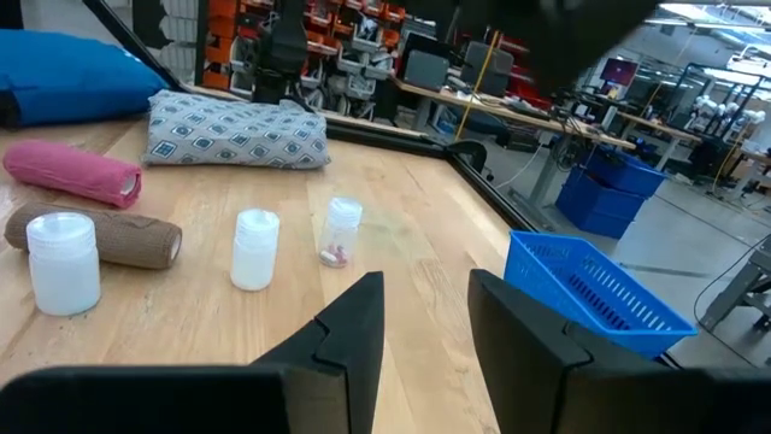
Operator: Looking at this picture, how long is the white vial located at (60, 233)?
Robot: 6.8 cm
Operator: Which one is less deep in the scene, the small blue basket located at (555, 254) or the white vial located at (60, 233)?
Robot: the white vial
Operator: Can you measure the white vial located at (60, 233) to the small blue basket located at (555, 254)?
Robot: 45.5 cm
